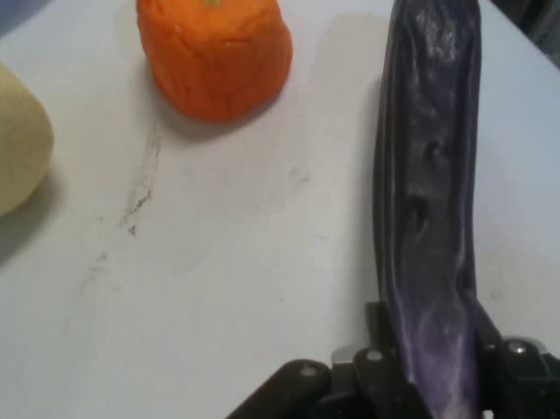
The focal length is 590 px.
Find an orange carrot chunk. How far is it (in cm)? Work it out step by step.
Location: (214, 54)
Edge pixels: (148, 61), (291, 61)
Size in the image = 291 − 148 = 143 px
Physical size ≈ 6.1 cm
Depth = focal length × physical size ÷ size in the image = 590 × 6.1 ÷ 143 = 25.2 cm
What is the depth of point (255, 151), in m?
0.262
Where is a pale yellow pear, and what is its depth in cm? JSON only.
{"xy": [15, 147], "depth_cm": 20.8}
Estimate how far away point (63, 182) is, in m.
0.252
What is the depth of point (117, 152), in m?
0.258
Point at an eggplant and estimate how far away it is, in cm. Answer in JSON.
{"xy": [432, 226], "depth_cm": 17.4}
